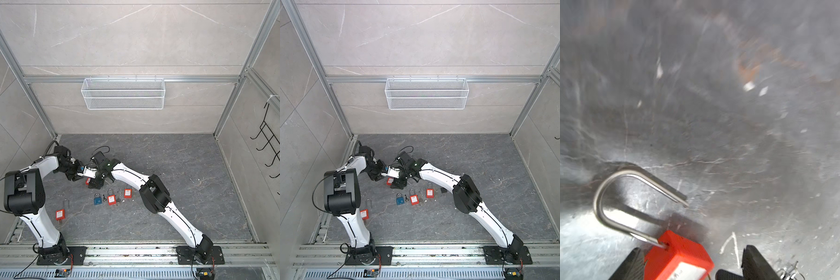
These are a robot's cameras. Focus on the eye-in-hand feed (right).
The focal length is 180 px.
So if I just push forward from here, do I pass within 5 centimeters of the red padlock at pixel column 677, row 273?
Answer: yep
